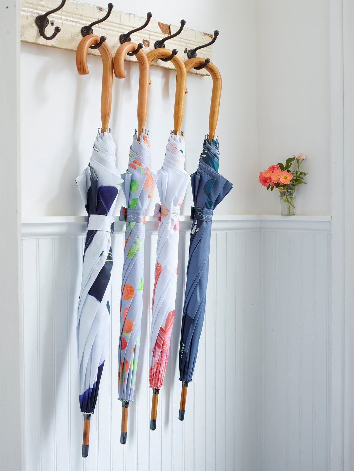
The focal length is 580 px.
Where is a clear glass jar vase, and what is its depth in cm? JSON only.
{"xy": [287, 200], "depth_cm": 148.9}
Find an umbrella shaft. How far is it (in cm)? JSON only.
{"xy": [124, 421], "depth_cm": 128.7}
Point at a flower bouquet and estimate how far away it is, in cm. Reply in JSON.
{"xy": [285, 181], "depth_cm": 144.2}
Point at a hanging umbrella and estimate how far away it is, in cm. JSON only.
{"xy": [95, 244], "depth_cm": 123.4}
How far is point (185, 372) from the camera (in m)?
1.373
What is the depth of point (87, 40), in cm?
123.4
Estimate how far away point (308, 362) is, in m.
1.464
